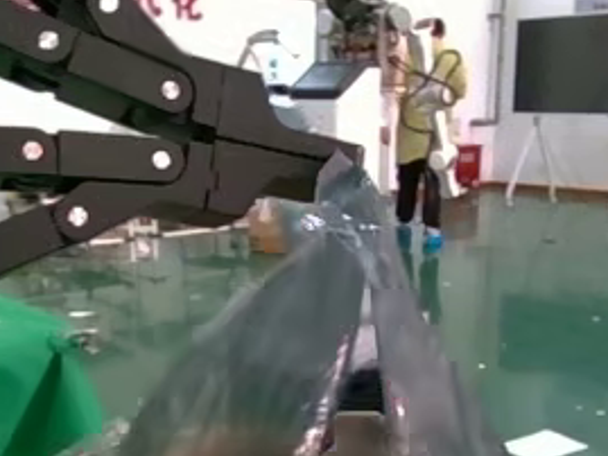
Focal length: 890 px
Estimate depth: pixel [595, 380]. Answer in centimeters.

331.2 cm, roughly.

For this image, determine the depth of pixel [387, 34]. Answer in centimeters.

Around 515.7 cm.

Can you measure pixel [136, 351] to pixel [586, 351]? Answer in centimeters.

Somewhere around 188.0 cm.

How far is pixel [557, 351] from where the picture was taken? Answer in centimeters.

Close to 365.4 cm.

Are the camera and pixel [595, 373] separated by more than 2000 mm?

yes

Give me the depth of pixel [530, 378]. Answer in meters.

About 3.346 m.

